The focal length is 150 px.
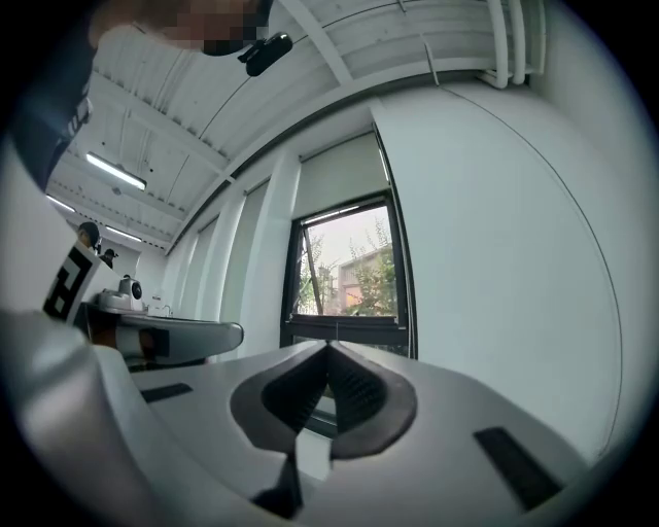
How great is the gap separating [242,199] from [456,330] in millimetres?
2178

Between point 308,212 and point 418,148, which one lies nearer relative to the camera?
point 418,148

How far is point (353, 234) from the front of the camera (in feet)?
3.31

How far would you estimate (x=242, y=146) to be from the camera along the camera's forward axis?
1388 millimetres

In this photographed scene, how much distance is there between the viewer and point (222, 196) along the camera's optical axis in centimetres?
176.1

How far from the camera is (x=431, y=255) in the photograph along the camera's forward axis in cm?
41.6

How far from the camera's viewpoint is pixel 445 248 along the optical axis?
15.81 inches

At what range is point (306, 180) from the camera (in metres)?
1.18

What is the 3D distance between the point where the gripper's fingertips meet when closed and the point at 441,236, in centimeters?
48.7

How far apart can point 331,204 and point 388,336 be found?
82.6cm

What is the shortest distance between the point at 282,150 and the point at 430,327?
5.251ft

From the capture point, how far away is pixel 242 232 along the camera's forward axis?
1460mm

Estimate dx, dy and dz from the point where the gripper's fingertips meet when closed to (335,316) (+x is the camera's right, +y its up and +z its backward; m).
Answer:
(0.029, -0.215, -0.676)

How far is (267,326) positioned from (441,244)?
91.6 cm

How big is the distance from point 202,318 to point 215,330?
1.55 metres

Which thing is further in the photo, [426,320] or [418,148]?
[418,148]

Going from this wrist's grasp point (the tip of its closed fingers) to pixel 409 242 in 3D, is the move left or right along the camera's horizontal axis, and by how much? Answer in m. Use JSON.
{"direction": "right", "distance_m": 0.256}

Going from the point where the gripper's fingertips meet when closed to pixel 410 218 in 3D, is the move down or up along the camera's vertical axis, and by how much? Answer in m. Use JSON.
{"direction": "up", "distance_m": 0.210}

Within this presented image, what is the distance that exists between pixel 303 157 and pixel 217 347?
159.2 cm

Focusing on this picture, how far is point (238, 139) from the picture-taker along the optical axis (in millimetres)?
1296

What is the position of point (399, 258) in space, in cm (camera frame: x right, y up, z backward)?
(32.5, 2.9, -70.4)

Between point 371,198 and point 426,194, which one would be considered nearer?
point 426,194

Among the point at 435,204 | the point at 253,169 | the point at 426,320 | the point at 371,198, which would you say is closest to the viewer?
the point at 426,320

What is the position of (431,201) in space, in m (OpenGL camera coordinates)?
(0.348, 0.220, -0.459)

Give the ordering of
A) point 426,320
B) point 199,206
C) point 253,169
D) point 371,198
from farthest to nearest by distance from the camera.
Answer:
point 199,206
point 253,169
point 371,198
point 426,320

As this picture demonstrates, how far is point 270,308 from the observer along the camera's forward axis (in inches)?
34.03

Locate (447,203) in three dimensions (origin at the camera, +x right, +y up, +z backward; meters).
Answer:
(0.391, 0.208, -0.430)
